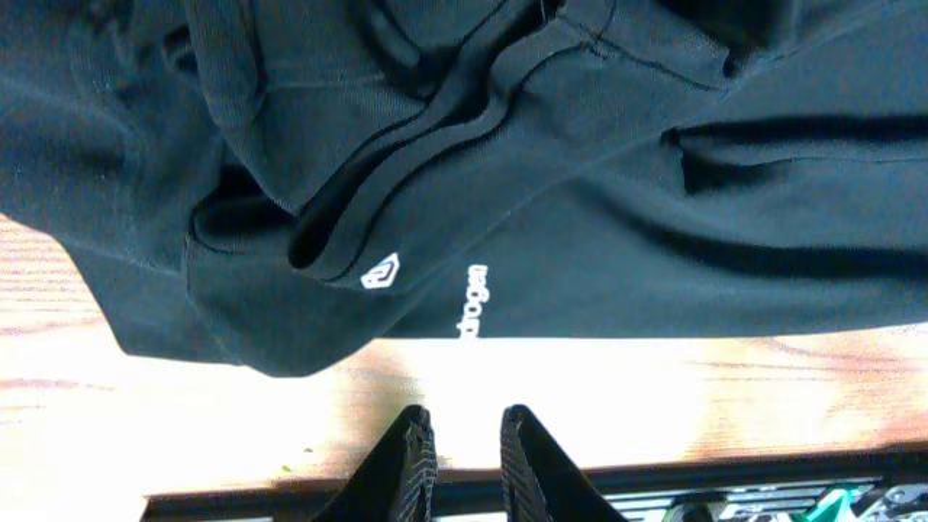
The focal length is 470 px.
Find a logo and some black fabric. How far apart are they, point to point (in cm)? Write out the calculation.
Logo: pixel (379, 277), depth: about 19.5 cm
Black fabric: pixel (611, 168), depth: about 19.5 cm
Offset across the image: about 10.6 cm
Depth offset = 19.5 - 19.5 = 0.0 cm
Distance = sqrt(offset across the image^2 + depth offset^2) = sqrt(10.6^2 + 0.0^2) = 10.6 cm
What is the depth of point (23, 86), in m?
0.153
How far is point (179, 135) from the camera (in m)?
0.169
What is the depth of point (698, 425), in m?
0.358
